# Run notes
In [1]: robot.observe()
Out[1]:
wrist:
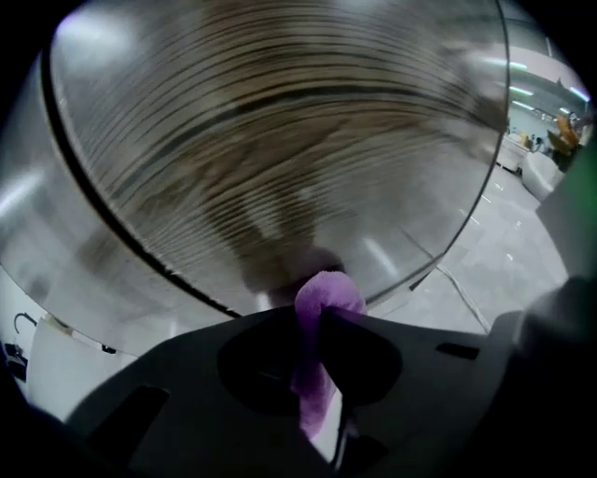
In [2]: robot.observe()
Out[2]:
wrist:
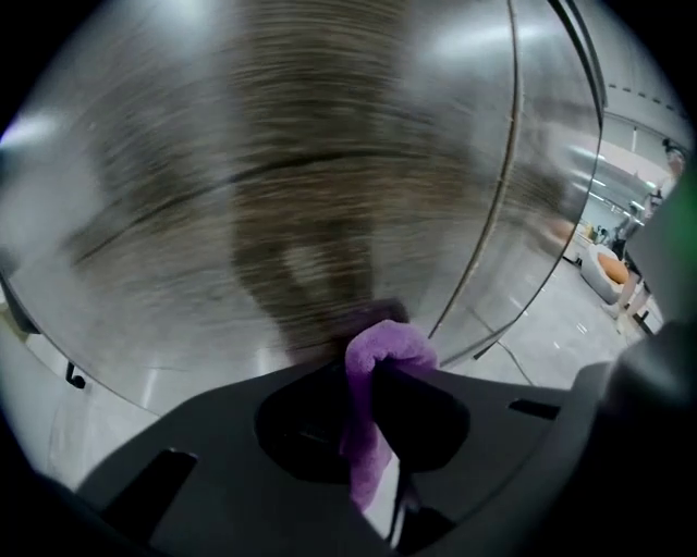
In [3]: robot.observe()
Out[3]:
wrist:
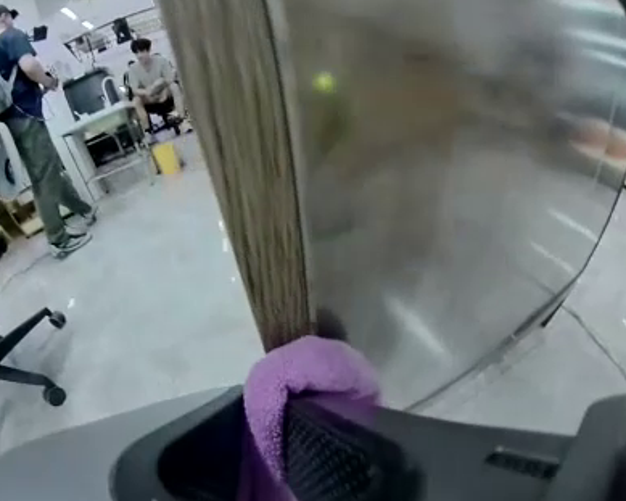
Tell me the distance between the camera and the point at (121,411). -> The point at (121,411) sits 397 mm from the camera.
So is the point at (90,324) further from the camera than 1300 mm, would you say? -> No
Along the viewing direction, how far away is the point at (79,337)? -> In this image, the depth of the point at (79,337) is roughly 559 mm.
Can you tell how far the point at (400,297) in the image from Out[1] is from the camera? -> The z-distance from the camera to the point at (400,297) in the image from Out[1] is 378 mm.
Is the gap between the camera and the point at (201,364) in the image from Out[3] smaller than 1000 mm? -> Yes
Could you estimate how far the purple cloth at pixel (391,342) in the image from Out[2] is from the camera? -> From where the picture was taken, the purple cloth at pixel (391,342) in the image from Out[2] is about 95 mm away.
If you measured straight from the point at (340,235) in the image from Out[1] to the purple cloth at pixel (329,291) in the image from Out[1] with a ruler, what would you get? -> The distance separating the point at (340,235) in the image from Out[1] and the purple cloth at pixel (329,291) in the image from Out[1] is roughly 41 mm.
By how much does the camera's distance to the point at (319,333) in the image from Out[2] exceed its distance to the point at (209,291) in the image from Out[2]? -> The point at (319,333) in the image from Out[2] is more remote from the camera than the point at (209,291) in the image from Out[2] by 34 mm.
